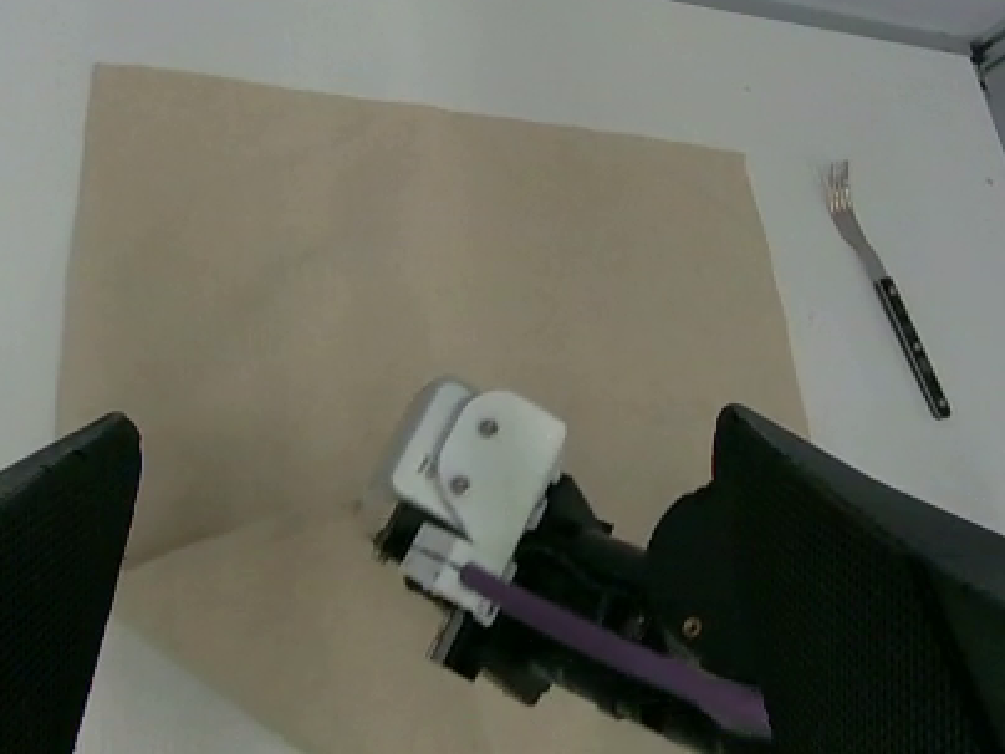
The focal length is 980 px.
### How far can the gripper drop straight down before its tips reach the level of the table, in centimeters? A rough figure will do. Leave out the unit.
40

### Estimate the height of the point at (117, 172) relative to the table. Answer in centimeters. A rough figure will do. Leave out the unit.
0

